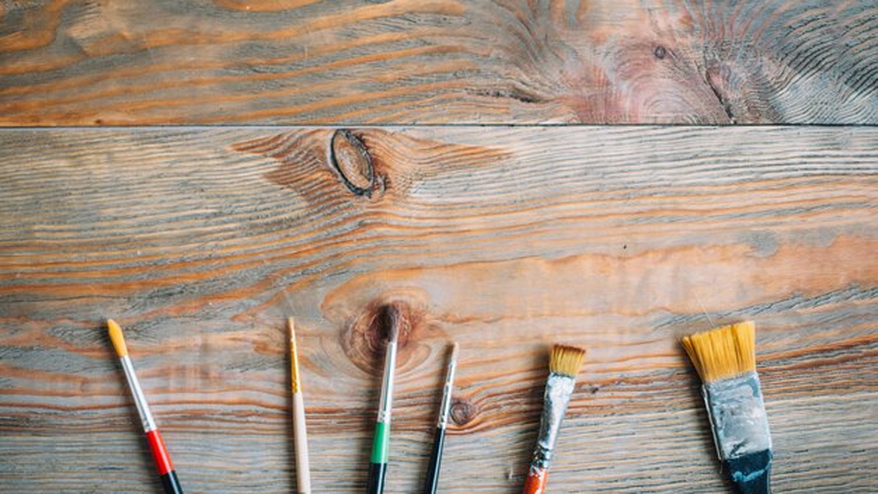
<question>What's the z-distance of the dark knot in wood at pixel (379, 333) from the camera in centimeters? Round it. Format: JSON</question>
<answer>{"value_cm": 60}</answer>
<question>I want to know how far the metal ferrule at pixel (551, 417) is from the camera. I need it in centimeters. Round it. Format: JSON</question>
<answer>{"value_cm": 59}</answer>
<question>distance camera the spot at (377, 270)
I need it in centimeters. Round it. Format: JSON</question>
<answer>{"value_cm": 61}</answer>
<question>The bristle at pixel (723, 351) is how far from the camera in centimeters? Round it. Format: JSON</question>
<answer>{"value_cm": 60}</answer>
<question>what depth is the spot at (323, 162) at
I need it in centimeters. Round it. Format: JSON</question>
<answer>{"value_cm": 61}</answer>
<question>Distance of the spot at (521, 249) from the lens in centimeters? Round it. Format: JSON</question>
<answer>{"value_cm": 61}</answer>
